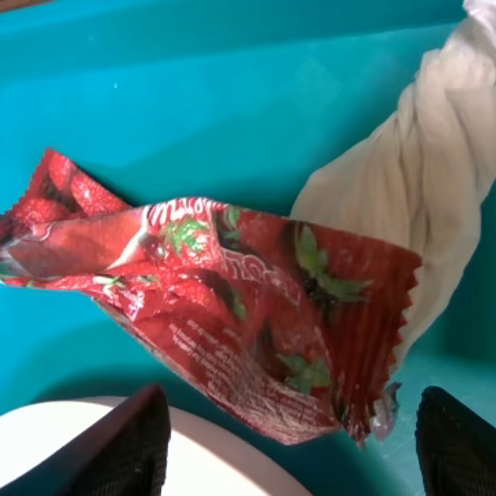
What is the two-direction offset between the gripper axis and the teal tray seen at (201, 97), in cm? left 2.5 / up 5.7
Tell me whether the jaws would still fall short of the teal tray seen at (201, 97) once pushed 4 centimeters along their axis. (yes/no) Yes.
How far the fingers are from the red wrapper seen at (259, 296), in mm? 26
